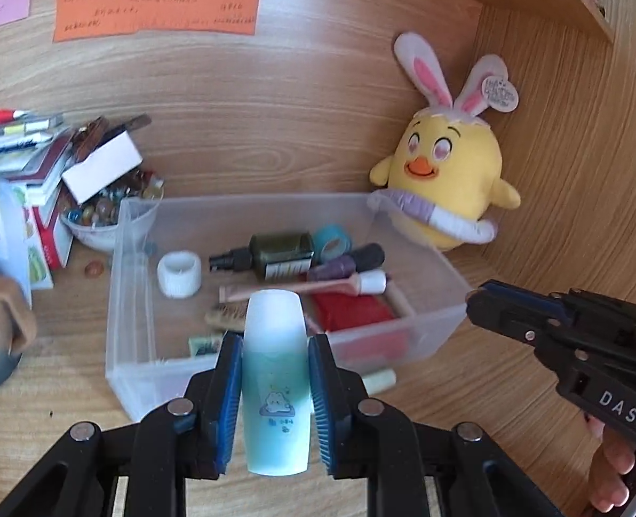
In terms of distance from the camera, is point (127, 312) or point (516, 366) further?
point (516, 366)

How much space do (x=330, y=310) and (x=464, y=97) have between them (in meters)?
0.33

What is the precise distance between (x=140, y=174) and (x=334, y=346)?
0.27m

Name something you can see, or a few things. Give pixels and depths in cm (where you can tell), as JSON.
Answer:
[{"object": "dark spray bottle", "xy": [271, 255], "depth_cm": 28.6}, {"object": "clear plastic box", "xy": [245, 199]}]

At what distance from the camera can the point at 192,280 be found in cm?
26.0

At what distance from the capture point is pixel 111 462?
57 millimetres

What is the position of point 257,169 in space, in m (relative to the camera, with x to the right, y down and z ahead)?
(-0.073, -0.111, 0.391)

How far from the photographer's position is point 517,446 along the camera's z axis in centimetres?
21.8

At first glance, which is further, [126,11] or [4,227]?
[126,11]

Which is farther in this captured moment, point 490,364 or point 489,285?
point 490,364

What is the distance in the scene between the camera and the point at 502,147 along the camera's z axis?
38.3 centimetres

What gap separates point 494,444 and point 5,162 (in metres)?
0.30

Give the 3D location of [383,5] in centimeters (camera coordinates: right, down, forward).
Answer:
(9.1, -30.6, 30.6)

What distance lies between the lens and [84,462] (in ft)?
0.16

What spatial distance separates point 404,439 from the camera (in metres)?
0.07

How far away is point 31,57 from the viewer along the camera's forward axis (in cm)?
18.2

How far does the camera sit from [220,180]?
14.86 inches

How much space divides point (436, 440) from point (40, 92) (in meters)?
0.40
